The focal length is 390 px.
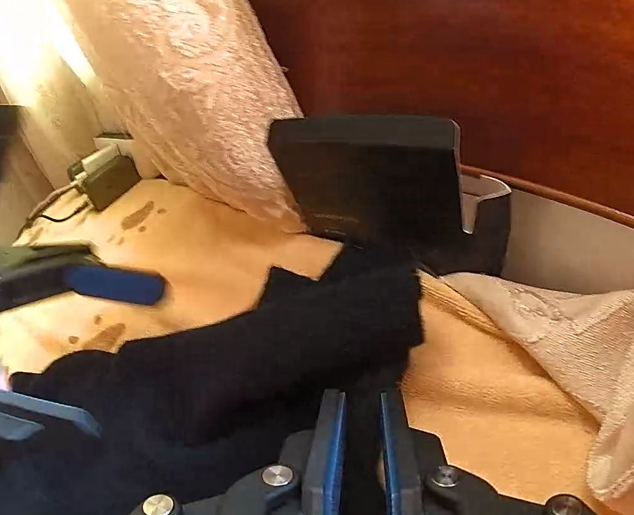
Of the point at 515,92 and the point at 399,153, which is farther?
the point at 399,153

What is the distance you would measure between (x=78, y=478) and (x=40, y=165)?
695 mm

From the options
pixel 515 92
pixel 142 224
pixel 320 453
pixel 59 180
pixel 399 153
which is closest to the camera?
pixel 320 453

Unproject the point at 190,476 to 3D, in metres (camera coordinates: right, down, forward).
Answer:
(-0.053, 0.086, 0.135)

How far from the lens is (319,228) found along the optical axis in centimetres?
23.5

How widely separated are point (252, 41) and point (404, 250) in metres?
0.13

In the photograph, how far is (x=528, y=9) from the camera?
9.9cm

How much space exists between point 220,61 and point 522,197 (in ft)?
0.48

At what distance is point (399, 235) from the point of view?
0.648 ft

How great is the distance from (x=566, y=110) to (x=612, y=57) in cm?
2.9

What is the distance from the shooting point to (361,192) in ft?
0.63

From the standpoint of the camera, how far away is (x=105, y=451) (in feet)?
0.51

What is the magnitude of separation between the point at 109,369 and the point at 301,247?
0.14 m

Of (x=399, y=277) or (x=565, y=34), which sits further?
(x=399, y=277)

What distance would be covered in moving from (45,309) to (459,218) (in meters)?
0.37

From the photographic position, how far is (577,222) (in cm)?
13.6

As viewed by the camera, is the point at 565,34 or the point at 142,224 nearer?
the point at 565,34

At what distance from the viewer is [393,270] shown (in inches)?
5.90

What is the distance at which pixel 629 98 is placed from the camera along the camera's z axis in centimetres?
9.2

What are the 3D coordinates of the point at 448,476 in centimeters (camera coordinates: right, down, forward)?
(2.7, 4.7, 7.1)

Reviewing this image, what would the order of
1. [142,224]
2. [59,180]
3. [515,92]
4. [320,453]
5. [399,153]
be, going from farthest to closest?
[59,180] > [142,224] > [399,153] > [515,92] > [320,453]

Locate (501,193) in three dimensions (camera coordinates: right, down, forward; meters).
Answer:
(0.078, -0.029, 0.153)

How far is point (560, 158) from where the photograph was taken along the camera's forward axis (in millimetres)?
128
